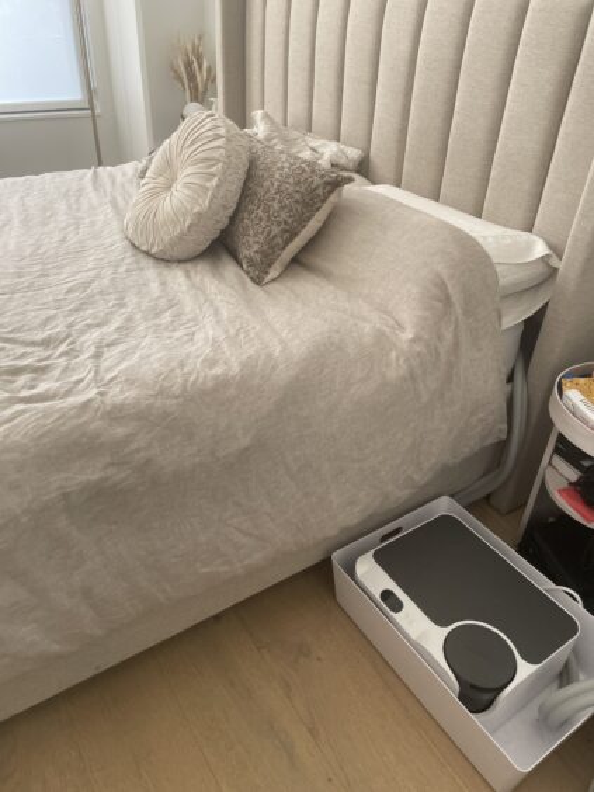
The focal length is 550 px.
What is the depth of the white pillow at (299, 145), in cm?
185.1
